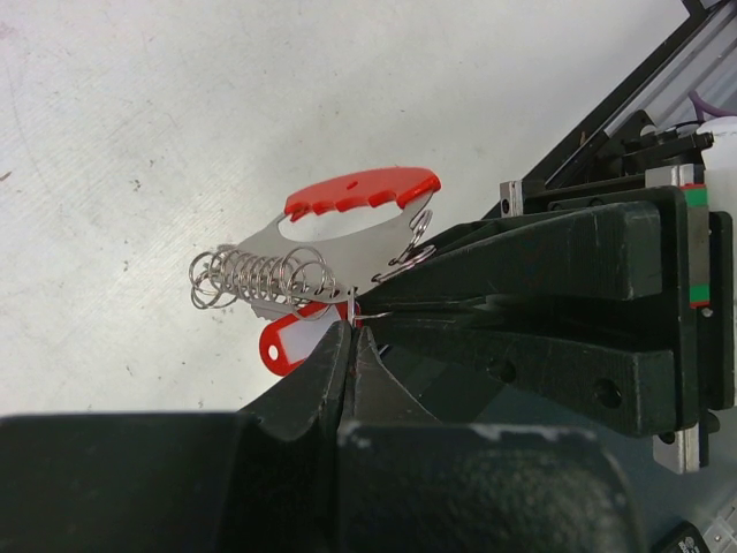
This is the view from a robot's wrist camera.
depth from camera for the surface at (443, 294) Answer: 16 centimetres
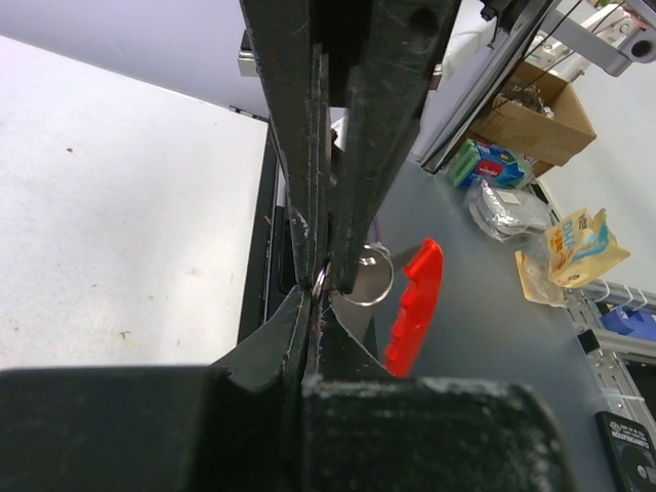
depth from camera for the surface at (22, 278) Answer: 38 centimetres
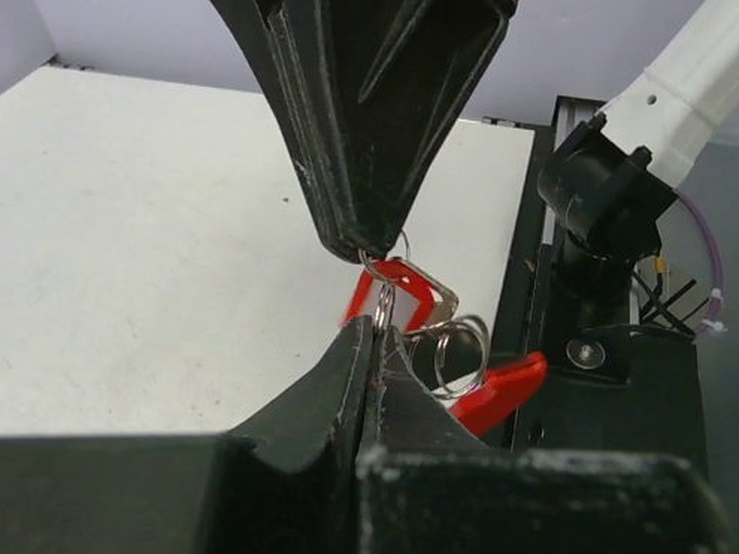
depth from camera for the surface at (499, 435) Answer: 43 centimetres
